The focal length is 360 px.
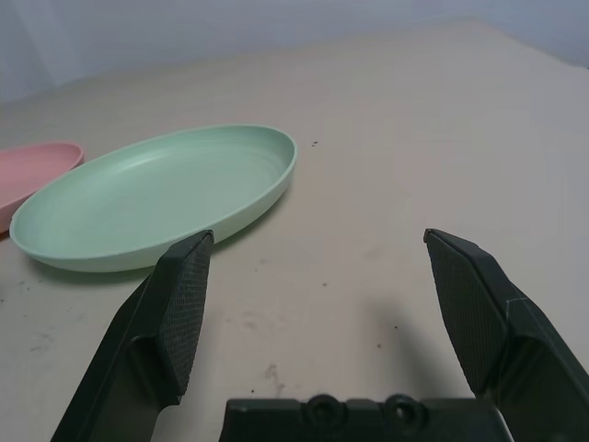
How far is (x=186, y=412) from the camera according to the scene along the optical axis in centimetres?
13.6

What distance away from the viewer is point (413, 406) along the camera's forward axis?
6.1 cm

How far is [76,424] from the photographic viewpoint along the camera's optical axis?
2.42 inches

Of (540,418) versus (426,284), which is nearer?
(540,418)

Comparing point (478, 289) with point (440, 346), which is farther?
point (440, 346)

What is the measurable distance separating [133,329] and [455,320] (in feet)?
0.275

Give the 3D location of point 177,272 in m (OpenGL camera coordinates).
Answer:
(-0.029, -0.013, -0.095)

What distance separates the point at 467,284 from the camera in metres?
0.095

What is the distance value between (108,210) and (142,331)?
0.215 metres

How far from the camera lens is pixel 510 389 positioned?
0.262 feet

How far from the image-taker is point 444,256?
10.9 centimetres

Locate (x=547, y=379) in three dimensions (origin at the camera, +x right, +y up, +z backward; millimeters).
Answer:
(51, -31, -70)

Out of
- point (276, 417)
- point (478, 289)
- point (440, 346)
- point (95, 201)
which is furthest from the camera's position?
point (95, 201)

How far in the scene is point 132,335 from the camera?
0.077m

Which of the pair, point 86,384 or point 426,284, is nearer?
point 86,384

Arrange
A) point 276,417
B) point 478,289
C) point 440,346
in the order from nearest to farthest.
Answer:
1. point 276,417
2. point 478,289
3. point 440,346

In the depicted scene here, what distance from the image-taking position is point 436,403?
62mm

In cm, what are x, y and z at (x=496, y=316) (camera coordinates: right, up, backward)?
(4.6, -2.1, -8.0)

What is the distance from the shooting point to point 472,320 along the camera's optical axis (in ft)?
0.299

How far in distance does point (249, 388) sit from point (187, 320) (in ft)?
0.195

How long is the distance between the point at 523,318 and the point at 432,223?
138 mm

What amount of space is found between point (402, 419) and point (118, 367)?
5.4 centimetres
